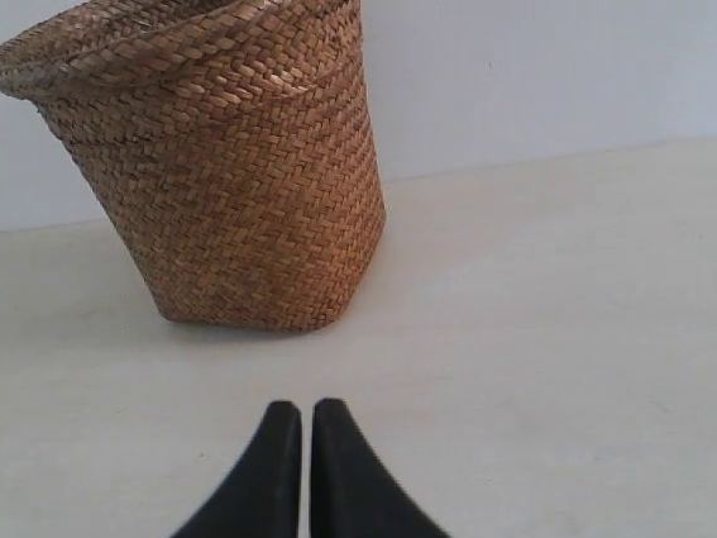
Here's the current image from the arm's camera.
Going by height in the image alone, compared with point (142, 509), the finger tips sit higher.
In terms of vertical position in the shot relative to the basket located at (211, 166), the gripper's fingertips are further down.
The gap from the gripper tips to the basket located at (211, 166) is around 11 in.
